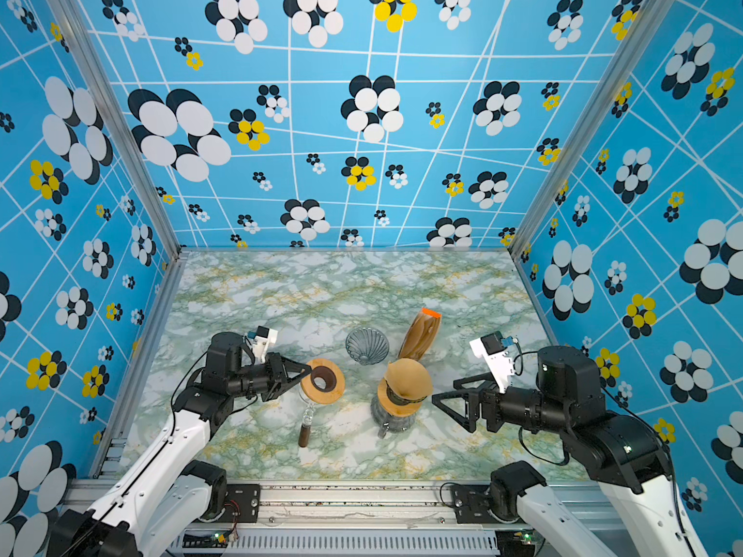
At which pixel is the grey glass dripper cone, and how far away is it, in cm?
(365, 345), 95.2 cm
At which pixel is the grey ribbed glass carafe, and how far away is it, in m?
(387, 421), 0.792 m
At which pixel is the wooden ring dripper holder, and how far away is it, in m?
(398, 408), 0.781 m
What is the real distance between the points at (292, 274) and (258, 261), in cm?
12.9
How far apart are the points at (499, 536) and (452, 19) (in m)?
1.081
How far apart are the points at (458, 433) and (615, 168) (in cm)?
73.5
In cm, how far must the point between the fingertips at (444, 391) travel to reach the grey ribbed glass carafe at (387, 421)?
20.2
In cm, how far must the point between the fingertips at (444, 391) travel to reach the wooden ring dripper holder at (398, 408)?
16.8
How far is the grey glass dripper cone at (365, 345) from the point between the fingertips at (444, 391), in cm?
32.8
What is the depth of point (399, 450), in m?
0.826
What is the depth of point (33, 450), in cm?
68.5
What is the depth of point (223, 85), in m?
0.863
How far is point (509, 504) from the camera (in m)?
0.664
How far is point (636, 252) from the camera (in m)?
0.789
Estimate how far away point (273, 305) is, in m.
1.083
